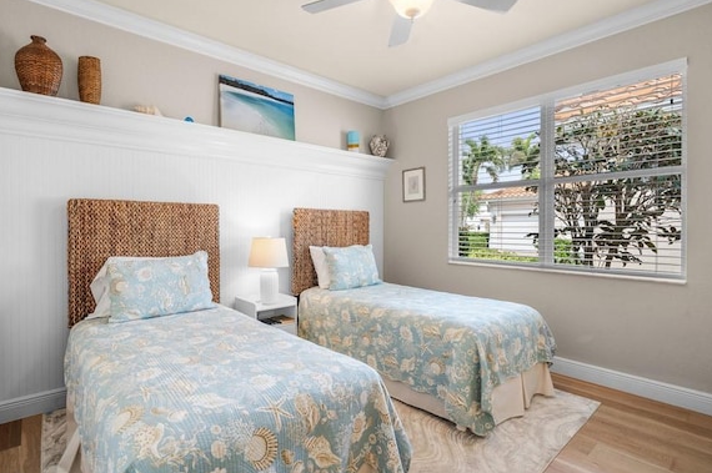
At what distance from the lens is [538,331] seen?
282 cm

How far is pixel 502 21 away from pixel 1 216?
3527mm

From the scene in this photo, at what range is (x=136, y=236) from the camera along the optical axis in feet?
9.07

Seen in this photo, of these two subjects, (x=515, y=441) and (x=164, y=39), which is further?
(x=164, y=39)

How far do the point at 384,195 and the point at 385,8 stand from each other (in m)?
2.25

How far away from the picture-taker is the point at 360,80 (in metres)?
4.07

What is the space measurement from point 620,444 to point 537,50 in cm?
287

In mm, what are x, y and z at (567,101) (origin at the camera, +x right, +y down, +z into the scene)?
(1690, -1083, 3282)

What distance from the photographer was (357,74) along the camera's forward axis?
154 inches

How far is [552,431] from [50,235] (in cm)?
330

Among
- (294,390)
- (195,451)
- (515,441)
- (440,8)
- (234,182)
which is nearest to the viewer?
(195,451)

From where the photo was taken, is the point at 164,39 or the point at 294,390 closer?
the point at 294,390

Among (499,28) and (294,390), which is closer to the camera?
(294,390)

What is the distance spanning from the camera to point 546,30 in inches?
122

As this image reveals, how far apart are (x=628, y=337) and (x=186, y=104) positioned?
3.75 m

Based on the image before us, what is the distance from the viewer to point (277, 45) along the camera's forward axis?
3256mm

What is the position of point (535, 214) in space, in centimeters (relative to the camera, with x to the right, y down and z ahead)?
(152, -19, 349)

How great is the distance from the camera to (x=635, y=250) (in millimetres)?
2971

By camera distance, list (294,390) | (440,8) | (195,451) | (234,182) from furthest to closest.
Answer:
(234,182) → (440,8) → (294,390) → (195,451)

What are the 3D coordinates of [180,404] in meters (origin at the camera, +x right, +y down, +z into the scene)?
(-0.58, 0.56, 1.31)

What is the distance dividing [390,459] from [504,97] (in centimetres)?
314

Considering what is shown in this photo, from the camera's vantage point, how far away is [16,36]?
94.0 inches

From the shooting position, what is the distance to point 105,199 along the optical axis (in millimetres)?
2680
